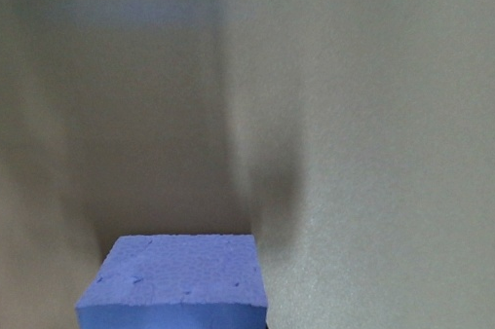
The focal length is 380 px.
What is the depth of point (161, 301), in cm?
11.6
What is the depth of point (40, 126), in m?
0.169
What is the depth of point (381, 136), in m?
0.161
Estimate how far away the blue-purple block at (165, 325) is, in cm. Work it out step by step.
Real span: about 5.7 cm
Edge pixels: (80, 325), (264, 325)
Span in pixels = 264 - 80 = 184 px
Depth = focal length * real span / span in pixels = 380 * 5.7 / 184 = 11.8 cm
